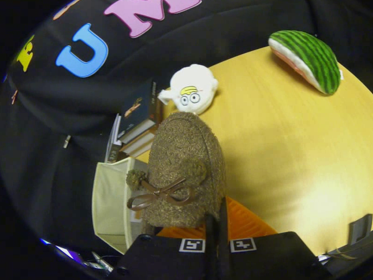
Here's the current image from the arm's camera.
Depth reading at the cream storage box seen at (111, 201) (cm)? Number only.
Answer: 39.1
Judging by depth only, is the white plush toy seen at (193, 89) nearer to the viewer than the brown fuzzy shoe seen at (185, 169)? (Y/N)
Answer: N.
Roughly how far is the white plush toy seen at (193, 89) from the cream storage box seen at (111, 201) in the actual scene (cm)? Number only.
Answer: 45.9
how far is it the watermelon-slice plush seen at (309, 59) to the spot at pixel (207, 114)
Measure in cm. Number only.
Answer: 34.7
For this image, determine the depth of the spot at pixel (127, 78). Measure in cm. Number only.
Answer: 70.0
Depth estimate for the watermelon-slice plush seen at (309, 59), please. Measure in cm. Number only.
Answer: 20.9
